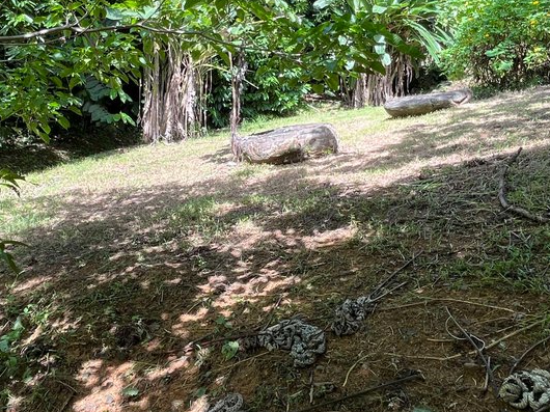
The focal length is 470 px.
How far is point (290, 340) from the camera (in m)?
1.993
